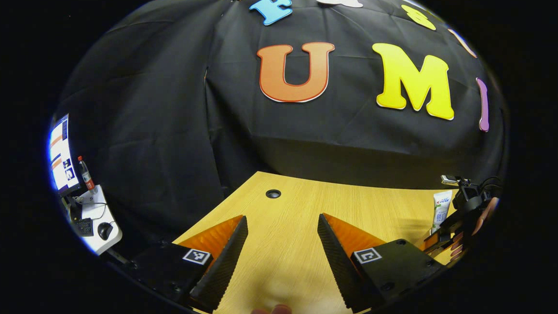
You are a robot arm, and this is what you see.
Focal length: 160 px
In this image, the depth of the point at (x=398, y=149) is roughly 42.4 cm.
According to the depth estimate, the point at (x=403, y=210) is 36.1 cm from the camera.
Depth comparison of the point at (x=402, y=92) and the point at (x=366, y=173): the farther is the point at (x=366, y=173).
